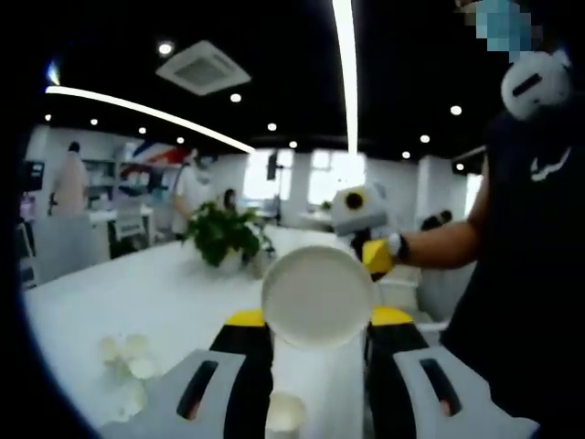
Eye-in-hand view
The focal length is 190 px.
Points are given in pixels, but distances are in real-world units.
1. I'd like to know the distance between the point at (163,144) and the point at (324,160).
4.9 m
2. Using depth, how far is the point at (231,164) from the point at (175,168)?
1.9 m
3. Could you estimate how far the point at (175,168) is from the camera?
4.3 m
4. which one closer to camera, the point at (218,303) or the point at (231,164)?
the point at (218,303)
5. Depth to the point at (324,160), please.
5.4 m
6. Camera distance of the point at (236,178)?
5.8 m
